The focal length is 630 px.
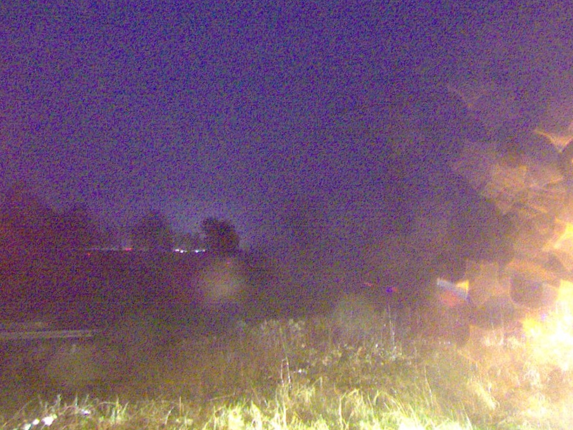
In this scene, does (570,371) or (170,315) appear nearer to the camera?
(570,371)

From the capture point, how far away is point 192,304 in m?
57.3

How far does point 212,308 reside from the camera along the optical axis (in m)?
53.7

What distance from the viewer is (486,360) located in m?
8.91

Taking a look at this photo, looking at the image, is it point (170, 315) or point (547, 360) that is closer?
point (547, 360)

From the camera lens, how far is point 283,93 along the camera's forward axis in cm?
223

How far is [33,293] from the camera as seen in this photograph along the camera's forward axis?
7580cm

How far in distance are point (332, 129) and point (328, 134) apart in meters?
0.08

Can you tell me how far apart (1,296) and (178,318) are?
37.5 m

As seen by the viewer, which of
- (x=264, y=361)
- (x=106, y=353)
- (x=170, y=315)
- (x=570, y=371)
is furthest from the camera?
(x=170, y=315)

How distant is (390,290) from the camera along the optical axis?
3123 inches

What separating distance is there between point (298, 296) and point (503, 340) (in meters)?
58.0

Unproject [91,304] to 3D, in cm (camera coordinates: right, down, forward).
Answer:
(-1757, 781, 5575)

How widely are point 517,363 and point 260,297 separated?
194ft

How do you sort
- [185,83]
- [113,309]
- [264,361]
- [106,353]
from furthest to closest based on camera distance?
[113,309] > [106,353] > [264,361] > [185,83]

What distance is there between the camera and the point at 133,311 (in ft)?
161

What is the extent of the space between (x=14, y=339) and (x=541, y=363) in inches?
989

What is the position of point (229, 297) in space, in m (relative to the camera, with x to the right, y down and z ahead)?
(-6.14, 8.55, 67.00)

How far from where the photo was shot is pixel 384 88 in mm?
2198

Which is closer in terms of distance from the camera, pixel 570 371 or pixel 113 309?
pixel 570 371

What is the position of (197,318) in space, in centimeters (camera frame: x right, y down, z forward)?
(-647, 722, 4521)

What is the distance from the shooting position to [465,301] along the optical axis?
59.6 metres

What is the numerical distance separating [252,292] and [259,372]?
65.5 meters
